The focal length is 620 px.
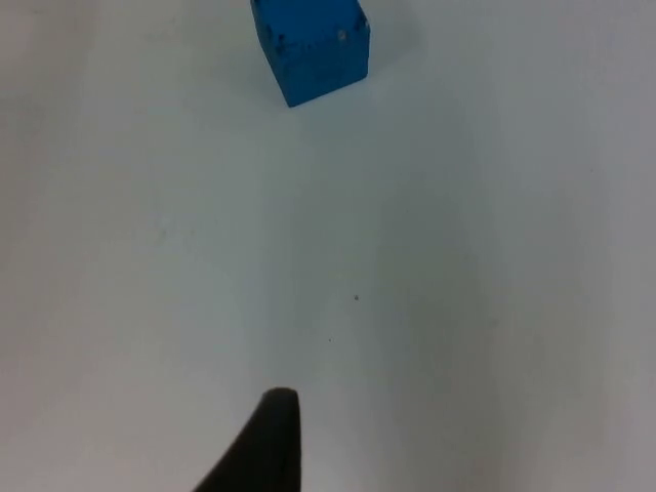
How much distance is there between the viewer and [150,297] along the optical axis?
1.105 feet

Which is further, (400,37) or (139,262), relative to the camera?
(400,37)

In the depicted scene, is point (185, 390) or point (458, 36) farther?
point (458, 36)

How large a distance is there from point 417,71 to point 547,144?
0.086 m

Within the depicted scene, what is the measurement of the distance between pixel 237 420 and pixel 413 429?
8.9cm

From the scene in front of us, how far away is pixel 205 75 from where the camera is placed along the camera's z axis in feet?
1.218

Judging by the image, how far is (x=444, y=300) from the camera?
0.333 metres

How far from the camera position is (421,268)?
1.107 ft

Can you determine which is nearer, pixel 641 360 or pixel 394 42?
pixel 641 360

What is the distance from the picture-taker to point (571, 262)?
33.6 cm

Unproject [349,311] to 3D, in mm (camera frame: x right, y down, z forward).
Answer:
(12, 25, 332)

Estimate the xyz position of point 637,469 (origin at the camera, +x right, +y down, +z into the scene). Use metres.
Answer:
(0.152, 0.101, 0.308)

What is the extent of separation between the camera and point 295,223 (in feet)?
1.134

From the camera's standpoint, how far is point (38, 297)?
338 millimetres

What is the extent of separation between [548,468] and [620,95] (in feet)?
0.697

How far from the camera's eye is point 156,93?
1.209ft

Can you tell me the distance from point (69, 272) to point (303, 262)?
5.01 inches

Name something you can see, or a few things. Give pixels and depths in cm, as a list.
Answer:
- block (310,45): 31.8 cm
